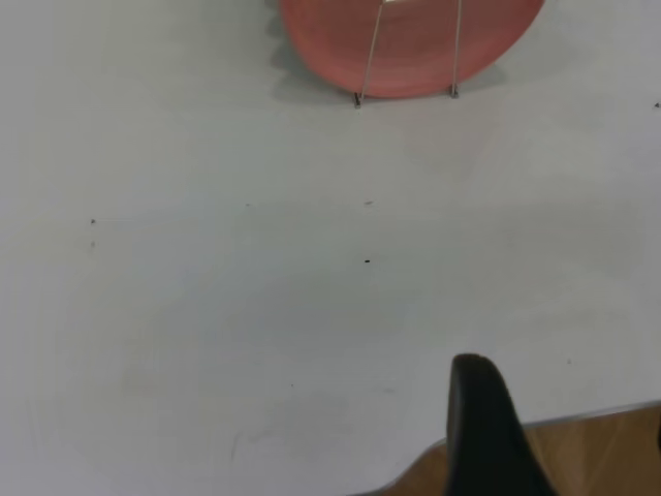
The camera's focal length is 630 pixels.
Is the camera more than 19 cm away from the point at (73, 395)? Yes
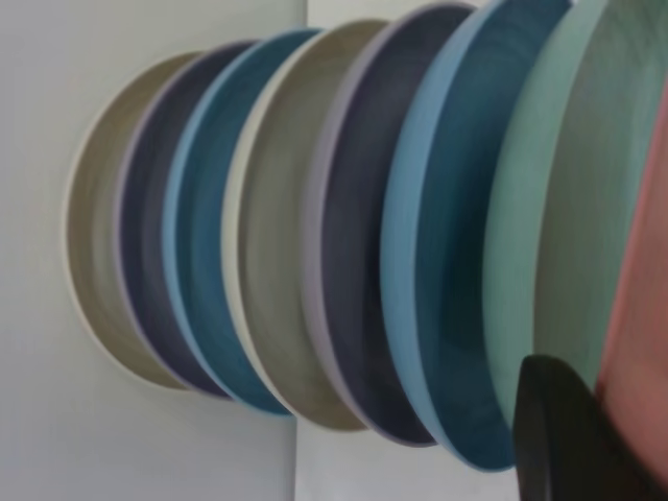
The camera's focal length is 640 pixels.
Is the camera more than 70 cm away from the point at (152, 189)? No
